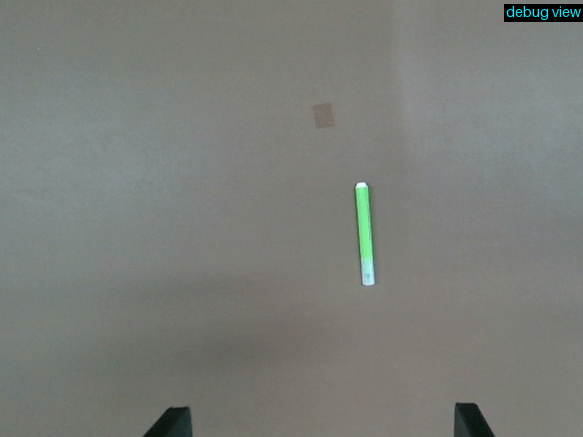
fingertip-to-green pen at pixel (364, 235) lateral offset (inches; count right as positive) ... 0.9
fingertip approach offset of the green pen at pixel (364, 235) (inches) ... 16.3
